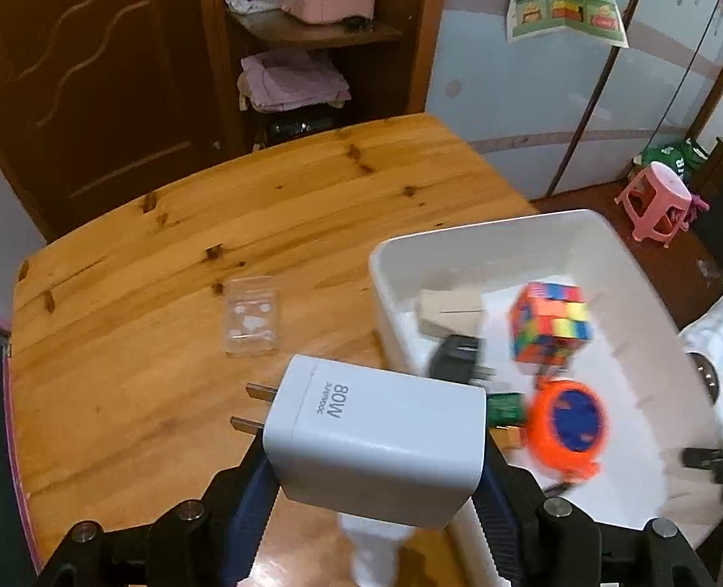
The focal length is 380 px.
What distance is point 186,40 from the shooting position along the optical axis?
95.7 cm

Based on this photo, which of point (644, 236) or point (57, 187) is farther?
point (644, 236)

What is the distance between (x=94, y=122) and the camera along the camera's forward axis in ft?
3.260

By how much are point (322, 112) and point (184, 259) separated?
816 millimetres

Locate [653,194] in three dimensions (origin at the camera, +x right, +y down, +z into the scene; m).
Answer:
(1.405, -0.529, 1.420)

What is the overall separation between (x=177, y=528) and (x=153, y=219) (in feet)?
1.433

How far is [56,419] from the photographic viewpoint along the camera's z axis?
0.272 meters

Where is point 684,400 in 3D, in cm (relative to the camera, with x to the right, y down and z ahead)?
(30.0, 8.9, 24.9)

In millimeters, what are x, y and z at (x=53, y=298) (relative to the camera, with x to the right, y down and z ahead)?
(-366, -6, 347)

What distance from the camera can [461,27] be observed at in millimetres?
703

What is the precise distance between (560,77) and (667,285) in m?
1.023

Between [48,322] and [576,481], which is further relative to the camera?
[48,322]

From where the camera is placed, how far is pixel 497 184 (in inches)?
18.60

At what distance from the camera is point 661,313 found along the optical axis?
27.0 centimetres

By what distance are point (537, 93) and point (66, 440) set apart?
1315 millimetres

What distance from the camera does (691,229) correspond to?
1.560 meters

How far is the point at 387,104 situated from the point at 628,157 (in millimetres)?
1440

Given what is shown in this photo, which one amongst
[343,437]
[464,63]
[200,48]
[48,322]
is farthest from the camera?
[200,48]

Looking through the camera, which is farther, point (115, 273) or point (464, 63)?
point (464, 63)

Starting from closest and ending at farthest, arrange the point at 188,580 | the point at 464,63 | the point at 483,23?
the point at 188,580, the point at 483,23, the point at 464,63

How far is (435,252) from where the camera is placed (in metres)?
0.302

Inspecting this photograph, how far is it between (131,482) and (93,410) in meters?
0.082

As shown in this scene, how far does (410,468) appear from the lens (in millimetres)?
83
